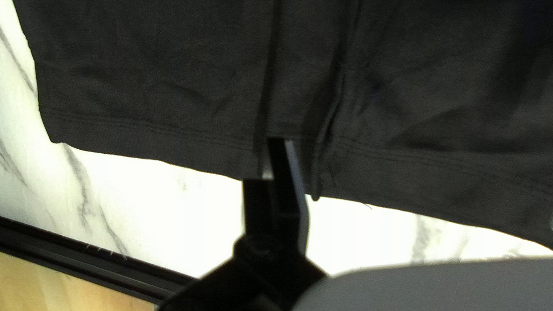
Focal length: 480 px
Operator: How far is the surface at 33,82 from me, looking through this camera? Roughly is fine.
Robot: Seen from the camera, the surface at 33,82 lies at a depth of 239 mm.
Operator: Where along the depth axis is the surface at 129,268, counting from the camera? Roughly is fine.
Robot: The z-distance from the camera to the surface at 129,268 is 305 mm.
Operator: does the surface at 275,213 sit closer to the lens than the surface at 421,10 does
Answer yes or no.
Robot: yes
Operator: Report the point-to-point distance between the surface at 421,10 and the surface at 33,82. Roughly is fine.
Robot: The distance separating the surface at 421,10 and the surface at 33,82 is roughly 187 mm.
Operator: Depth estimate for the surface at 64,209, please. Roughly is fine.
Robot: The camera is separated from the surface at 64,209 by 294 mm.
